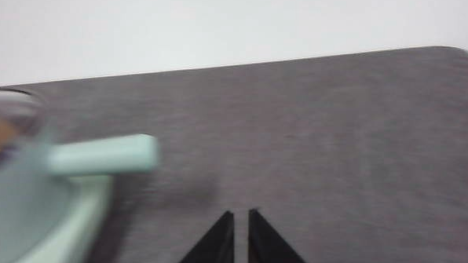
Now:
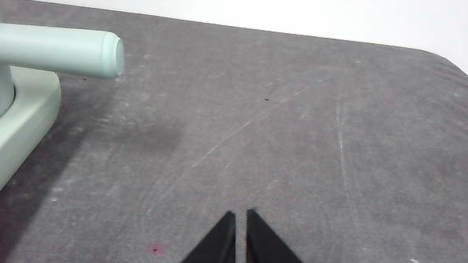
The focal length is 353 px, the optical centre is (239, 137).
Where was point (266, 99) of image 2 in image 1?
[289, 136]
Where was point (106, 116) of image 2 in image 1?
[149, 185]
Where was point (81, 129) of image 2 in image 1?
[130, 203]
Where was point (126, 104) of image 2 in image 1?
[165, 169]
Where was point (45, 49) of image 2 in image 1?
[96, 160]
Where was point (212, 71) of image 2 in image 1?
[236, 118]
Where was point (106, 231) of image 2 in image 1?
out of view
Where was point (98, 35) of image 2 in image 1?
[133, 140]
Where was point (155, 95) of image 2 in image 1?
[189, 154]
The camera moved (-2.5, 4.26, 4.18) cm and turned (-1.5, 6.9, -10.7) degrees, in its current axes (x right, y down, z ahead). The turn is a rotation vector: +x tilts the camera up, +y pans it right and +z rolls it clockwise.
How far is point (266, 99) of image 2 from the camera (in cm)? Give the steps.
In image 1: (289, 136)
Lens distortion: small
With the camera's turn undone = (289, 136) rotated by (1.5, -6.9, 10.7) degrees = (247, 132)
Parallax in y = 132 − 99 = 33 px
Pixels from centre = 132 − 137 = -5 px
Depth = (focal length × move down − pixels from centre × move ahead) / parallax = (353 × 4.26 − (-5) × 4.18) / 33 = (1503.78 − (-20.9)) / 33 = 1524.68 / 33 = 46.2 cm
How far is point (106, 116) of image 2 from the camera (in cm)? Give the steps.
In image 1: (149, 185)
Lens distortion: small
With the camera's turn undone = (149, 185) rotated by (1.5, -6.9, 10.7) degrees = (96, 155)
Parallax in y = 155 − 116 = 39 px
Pixels from centre = 155 − 137 = 18 px
Depth = (focal length × move down − pixels from centre × move ahead) / parallax = (353 × 4.26 − 18 × 4.18) / 39 = (1503.78 − 75.24) / 39 = 1428.54 / 39 = 36.6 cm
